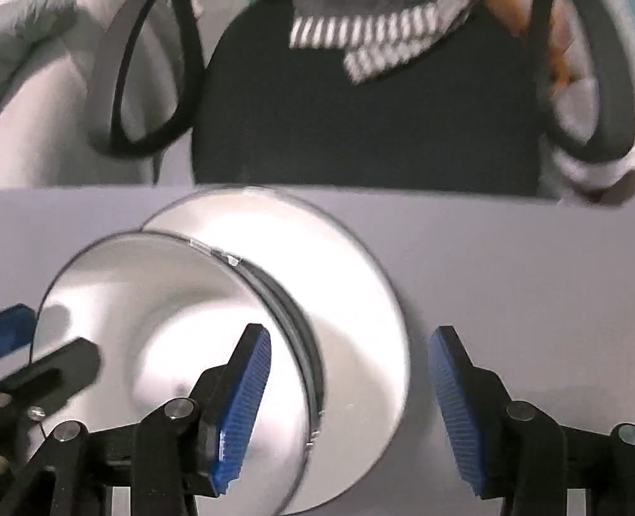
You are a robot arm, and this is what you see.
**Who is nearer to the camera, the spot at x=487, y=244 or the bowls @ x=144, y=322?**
The bowls @ x=144, y=322.

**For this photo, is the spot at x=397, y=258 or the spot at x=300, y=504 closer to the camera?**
The spot at x=300, y=504.

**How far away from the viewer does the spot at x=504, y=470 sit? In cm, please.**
6.3 centimetres.

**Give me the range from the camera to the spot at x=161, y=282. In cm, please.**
14.7 centimetres.

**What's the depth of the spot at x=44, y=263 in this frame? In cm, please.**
26.4 centimetres.

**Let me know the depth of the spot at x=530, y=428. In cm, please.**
6.7 centimetres.

